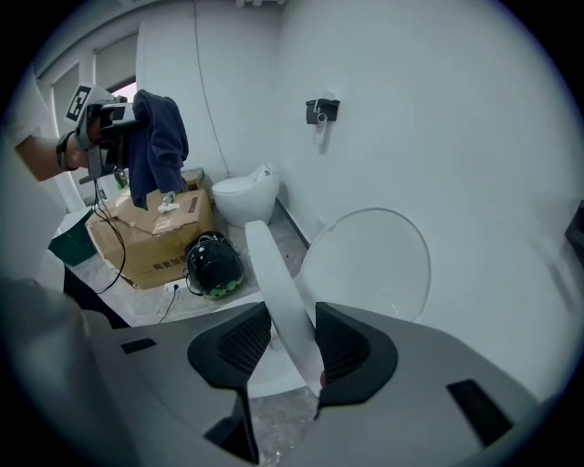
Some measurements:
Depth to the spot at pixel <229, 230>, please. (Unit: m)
1.260 meters
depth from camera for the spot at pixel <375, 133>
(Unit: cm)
41.4 centimeters
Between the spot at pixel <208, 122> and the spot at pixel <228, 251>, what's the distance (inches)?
54.5 inches
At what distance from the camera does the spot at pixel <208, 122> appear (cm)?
104.7 centimeters
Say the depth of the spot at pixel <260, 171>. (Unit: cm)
106.5 centimeters
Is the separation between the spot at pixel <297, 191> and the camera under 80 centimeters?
No
